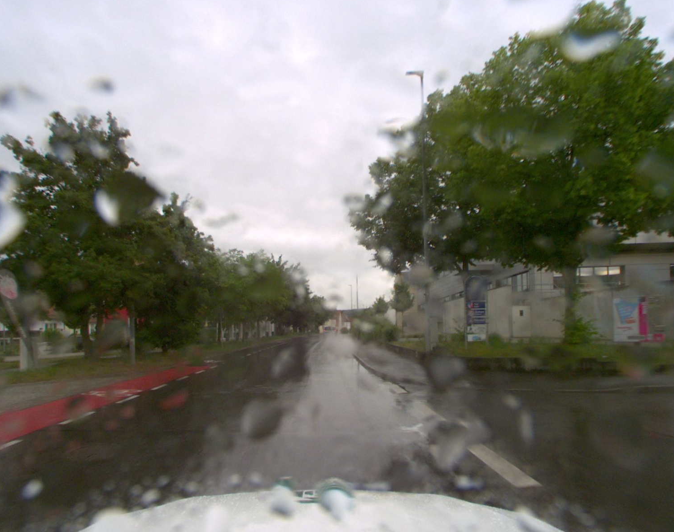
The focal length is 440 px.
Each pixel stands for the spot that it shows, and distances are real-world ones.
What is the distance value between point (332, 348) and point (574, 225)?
157 feet

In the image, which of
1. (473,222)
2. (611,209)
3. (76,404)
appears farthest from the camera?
(473,222)

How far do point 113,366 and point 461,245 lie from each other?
46.0ft

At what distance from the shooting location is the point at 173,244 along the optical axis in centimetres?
1656

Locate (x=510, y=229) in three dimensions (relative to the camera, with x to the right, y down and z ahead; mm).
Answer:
(5385, -1035, 14299)

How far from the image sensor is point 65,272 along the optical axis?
13.1 meters

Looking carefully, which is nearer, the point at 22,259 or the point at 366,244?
the point at 22,259

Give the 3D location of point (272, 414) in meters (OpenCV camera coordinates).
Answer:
(-1.15, 2.58, 7.30)

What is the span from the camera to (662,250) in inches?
1298

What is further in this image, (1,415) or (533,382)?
(533,382)

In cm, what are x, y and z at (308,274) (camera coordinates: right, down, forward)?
(-447, 149, 6600)

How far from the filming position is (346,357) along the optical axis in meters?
22.5

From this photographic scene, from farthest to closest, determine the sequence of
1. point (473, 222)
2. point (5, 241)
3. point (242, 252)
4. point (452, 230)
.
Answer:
1. point (242, 252)
2. point (452, 230)
3. point (473, 222)
4. point (5, 241)

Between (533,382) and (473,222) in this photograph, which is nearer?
(533,382)

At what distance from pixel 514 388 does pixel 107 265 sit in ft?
41.1

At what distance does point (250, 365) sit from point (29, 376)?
29919 millimetres

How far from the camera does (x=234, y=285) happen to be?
2751cm

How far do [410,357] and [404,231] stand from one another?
543 cm

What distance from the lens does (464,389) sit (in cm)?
998

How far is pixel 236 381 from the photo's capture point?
38.9 feet

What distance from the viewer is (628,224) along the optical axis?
15.5 meters

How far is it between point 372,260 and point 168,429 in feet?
45.1

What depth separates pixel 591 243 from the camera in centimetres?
1423
